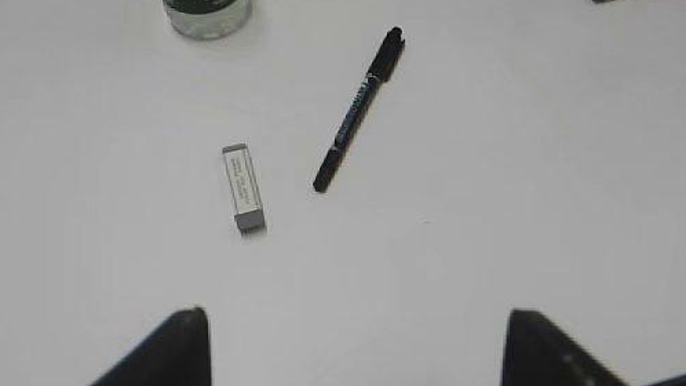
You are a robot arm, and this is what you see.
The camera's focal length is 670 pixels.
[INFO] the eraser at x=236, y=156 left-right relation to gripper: left
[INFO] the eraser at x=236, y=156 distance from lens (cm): 39
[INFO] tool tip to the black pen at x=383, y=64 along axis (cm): 33
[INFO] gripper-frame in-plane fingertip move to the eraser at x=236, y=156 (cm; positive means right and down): -7, 5
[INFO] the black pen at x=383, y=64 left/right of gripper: right
